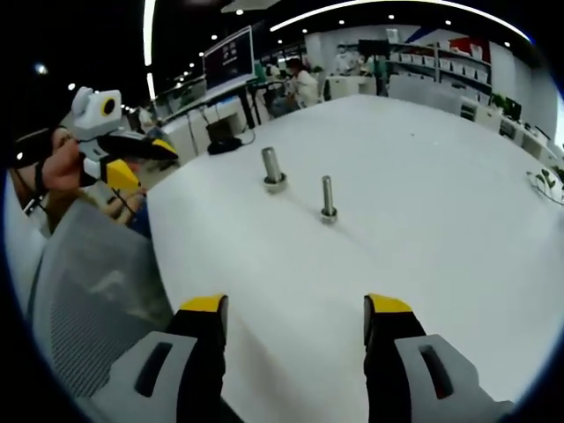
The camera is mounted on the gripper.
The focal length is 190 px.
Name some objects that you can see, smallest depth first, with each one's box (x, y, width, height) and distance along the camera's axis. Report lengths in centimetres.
- silver metal bolt: [321, 175, 17, 48]; 21.2 cm
- silver metal bolt: [262, 147, 20, 36]; 27.4 cm
- black computer mouse: [208, 137, 34, 18]; 47.4 cm

